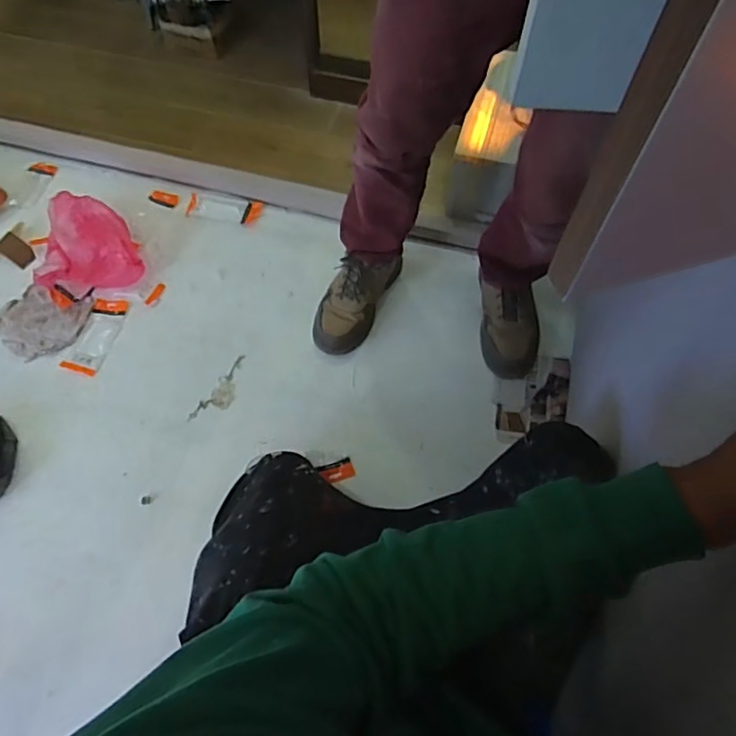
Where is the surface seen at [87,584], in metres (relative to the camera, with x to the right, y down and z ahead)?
(-0.445, 0.343, 0.900)

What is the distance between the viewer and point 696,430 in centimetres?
54.1

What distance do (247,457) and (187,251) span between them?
1.641 ft

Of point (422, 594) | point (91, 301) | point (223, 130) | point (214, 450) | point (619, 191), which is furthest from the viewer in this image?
point (223, 130)

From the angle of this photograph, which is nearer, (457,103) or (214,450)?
(457,103)

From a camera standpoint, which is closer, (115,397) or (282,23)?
(115,397)

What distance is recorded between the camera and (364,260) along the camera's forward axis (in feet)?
3.541

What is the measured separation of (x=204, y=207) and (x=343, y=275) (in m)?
0.414

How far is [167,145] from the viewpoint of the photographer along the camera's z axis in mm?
1893

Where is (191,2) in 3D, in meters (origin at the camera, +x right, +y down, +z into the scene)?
(-0.628, -1.298, 2.017)

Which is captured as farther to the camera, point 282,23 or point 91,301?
point 282,23

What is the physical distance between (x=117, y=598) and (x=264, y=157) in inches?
53.92

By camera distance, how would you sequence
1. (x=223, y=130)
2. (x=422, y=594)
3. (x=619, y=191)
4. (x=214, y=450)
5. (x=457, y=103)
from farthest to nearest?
1. (x=223, y=130)
2. (x=214, y=450)
3. (x=457, y=103)
4. (x=422, y=594)
5. (x=619, y=191)

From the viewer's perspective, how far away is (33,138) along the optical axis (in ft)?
4.524

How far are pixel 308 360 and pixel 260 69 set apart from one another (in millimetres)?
1428

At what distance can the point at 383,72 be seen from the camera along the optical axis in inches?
26.60

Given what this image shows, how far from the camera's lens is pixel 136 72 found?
2.062 m

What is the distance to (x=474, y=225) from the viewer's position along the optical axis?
4.021ft

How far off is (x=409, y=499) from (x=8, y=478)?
700mm

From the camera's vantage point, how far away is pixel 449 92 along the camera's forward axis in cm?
68.3

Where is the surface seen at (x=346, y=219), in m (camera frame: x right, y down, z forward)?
(-0.038, -0.270, 1.037)

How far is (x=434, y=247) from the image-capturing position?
1223mm

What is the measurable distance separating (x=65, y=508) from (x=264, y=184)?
80.2cm
